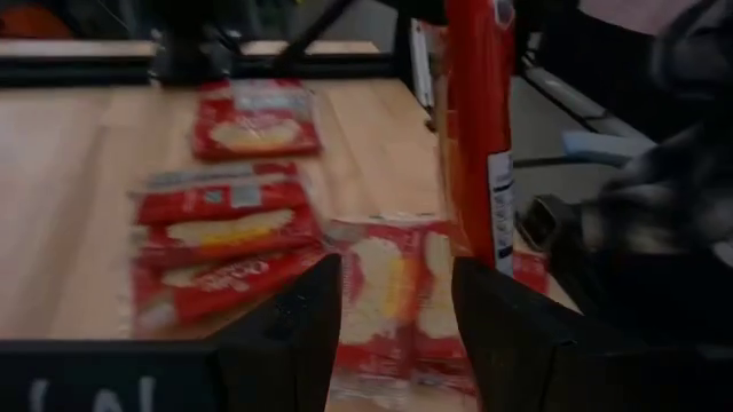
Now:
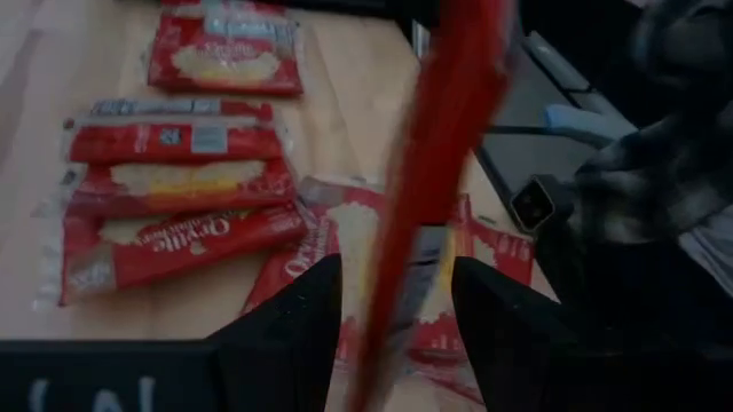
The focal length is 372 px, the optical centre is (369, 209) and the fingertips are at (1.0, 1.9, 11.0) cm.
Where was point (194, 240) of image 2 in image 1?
[237, 280]
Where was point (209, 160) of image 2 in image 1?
[246, 213]
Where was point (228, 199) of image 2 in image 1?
[264, 243]
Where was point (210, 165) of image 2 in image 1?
[247, 217]
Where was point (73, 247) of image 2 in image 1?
[142, 293]
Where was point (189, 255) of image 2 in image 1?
[234, 292]
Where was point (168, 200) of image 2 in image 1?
[216, 249]
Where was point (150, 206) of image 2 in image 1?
[201, 254]
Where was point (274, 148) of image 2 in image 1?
[300, 197]
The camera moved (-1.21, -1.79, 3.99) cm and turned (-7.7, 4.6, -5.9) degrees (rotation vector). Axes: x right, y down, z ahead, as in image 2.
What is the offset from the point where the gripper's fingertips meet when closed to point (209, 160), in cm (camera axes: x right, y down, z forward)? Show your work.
Same point in image 1: (246, 213)
Lens distortion: small
Without the rotation = (246, 213) rotated by (7.7, -4.6, 5.9) degrees = (213, 147)
Parallax in y = 147 − 160 = -13 px
Pixels from centre = 147 − 209 = -62 px
Depth = (focal length × move down − pixels from centre × move ahead) / parallax = (372 × (-1.79) − (-62) × 3.99) / (-13) = (-665.88 − (-247.38)) / (-13) = -418.5 / (-13) = 32.2 cm
Right of the camera = (x − centre x) × depth / focal length = (209 − 369) × 32.2 / 372 = -13.8 cm
Down from the camera = (y − centre y) × depth / focal length = (160 − 209) × 32.2 / 372 = -4.2 cm
From the fingertips = (right, down, depth) − fingertips = (-13.8, -4.2, 32.2) − (1.0, 1.9, 11.0) = (-14.8, -6.1, 21.2) cm
Would the fingertips close on that exact spot? no
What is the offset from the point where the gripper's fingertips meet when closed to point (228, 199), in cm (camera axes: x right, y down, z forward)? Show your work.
Same point in image 1: (264, 243)
Lens distortion: small
Without the rotation = (264, 243) rotated by (7.7, -4.6, 5.9) degrees = (231, 180)
Parallax in y = 180 − 199 = -19 px
Pixels from centre = 180 − 209 = -29 px
Depth = (focal length × move down − pixels from centre × move ahead) / parallax = (372 × (-1.79) − (-29) × 3.99) / (-19) = (-665.88 − (-115.71)) / (-19) = -550.17 / (-19) = 29.0 cm
Right of the camera = (x − centre x) × depth / focal length = (228 − 369) × 29.0 / 372 = -11.0 cm
Down from the camera = (y − centre y) × depth / focal length = (199 − 209) × 29.0 / 372 = -0.8 cm
From the fingertips = (right, down, depth) − fingertips = (-11.0, -0.8, 29.0) − (1.0, 1.9, 11.0) = (-12.0, -2.7, 18.0) cm
Would the fingertips close on that exact spot? no
